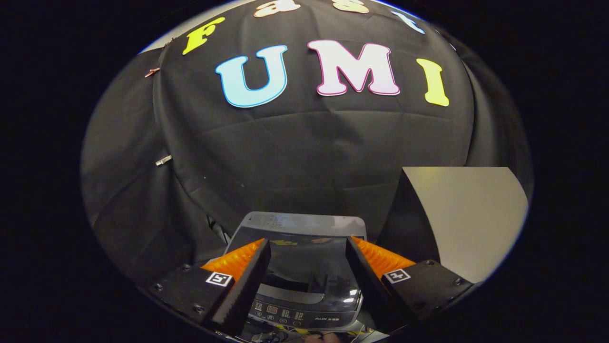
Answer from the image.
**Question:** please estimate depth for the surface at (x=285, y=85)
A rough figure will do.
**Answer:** 50 cm

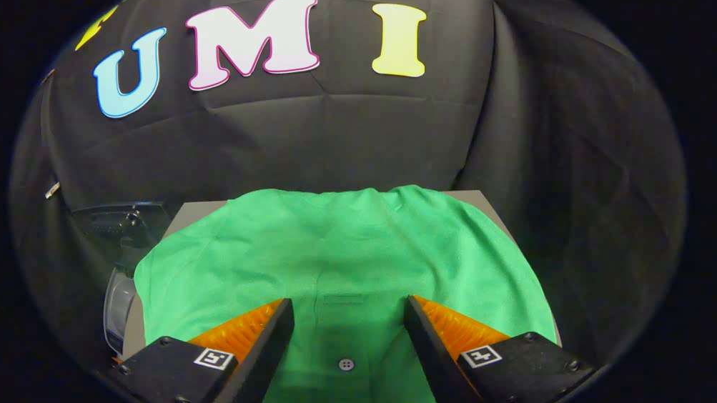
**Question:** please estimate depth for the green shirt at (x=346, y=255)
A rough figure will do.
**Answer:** 17 cm

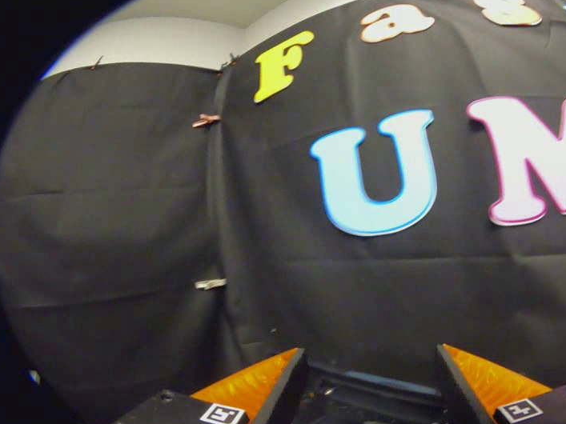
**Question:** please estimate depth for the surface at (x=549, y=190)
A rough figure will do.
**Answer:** 31 cm

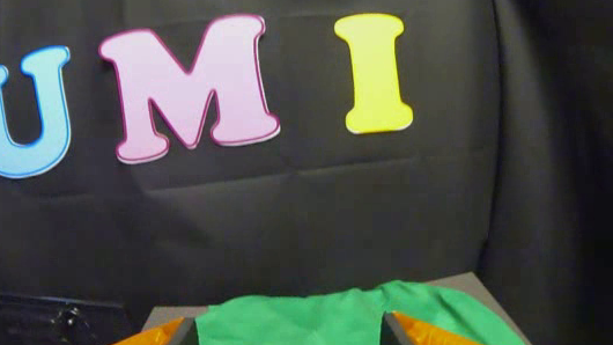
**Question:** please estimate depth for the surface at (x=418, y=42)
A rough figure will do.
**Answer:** 80 cm

